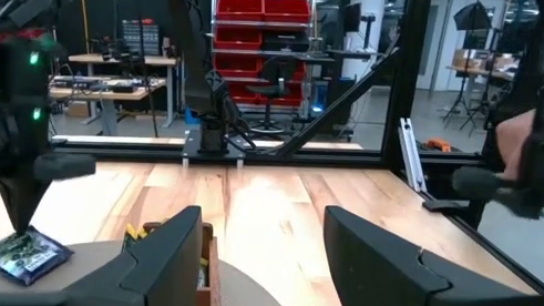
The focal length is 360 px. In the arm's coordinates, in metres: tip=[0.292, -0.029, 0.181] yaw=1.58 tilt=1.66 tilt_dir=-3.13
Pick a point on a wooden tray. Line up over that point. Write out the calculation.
Wooden tray: at (208, 303)
Going straight down, the gripper lands: below the picture
Error right in the picture ≈ -0.021 m
Error up in the picture ≈ 0.147 m
Picture right, in the arm's axes = (cos(yaw), sin(yaw)) = (cos(1.58), sin(1.58)) = (-0.009, 1.000)
Picture up, in the arm's axes = (-sin(yaw), cos(yaw)) = (-1.000, -0.009)
Move = error right × picture right + error up × picture up = -0.021 × (-0.009, 1.000) + 0.147 × (-1.000, -0.009) = (-0.147, -0.022) m
New position = tip + move = (0.292, -0.029) + (-0.147, -0.022) = (0.145, -0.051) m
Length of the move = √((-0.147)² + (-0.022)²) = 0.149 m
Lined up before the move (within 0.02 m)? 0.149 ≥ 0.02, so no
